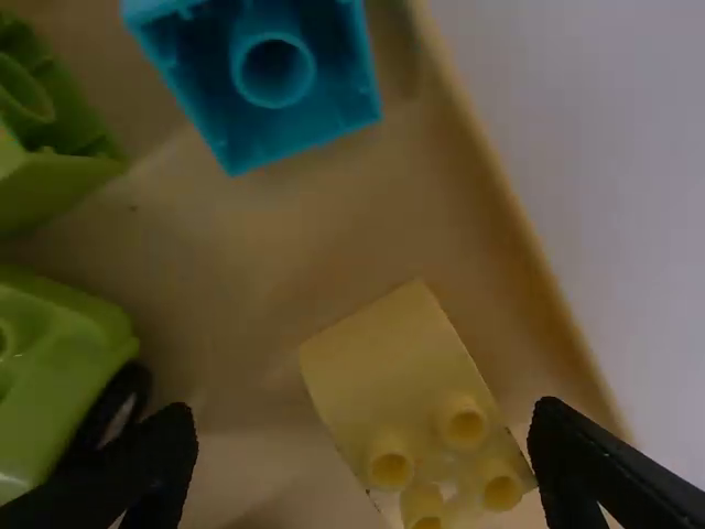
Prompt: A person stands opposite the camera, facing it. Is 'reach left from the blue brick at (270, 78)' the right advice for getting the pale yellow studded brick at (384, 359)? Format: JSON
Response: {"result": "yes"}

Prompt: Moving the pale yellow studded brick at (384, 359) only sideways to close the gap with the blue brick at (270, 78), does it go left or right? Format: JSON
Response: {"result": "left"}

